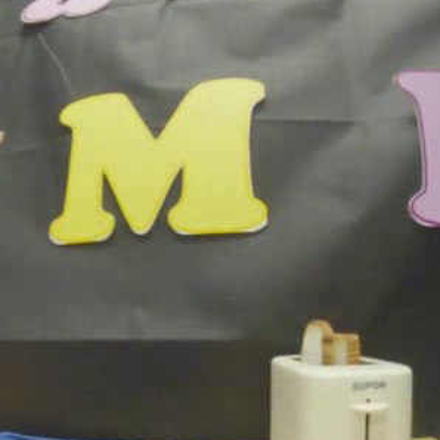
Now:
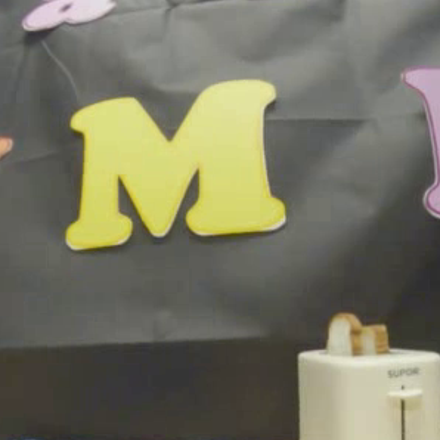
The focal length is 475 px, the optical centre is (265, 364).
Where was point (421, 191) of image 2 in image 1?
[407, 197]
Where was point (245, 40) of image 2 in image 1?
[240, 38]
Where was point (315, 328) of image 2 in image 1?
[291, 333]
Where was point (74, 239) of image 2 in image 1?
[57, 234]
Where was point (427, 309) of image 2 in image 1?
[406, 318]
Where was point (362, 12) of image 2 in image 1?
[361, 12]
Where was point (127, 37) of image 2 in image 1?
[122, 32]
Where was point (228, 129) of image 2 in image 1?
[215, 127]
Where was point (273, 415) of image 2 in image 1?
[246, 417]
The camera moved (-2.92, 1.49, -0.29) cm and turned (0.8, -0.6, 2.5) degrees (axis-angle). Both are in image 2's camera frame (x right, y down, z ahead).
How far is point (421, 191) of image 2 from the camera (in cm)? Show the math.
Same point in image 1: (407, 197)
Lens distortion: too large to triangulate
Depth by eye ≈ 64.7 cm
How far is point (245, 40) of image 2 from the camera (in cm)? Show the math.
Same point in image 1: (240, 38)
Lens distortion: too large to triangulate
Depth by eye ≈ 68.9 cm
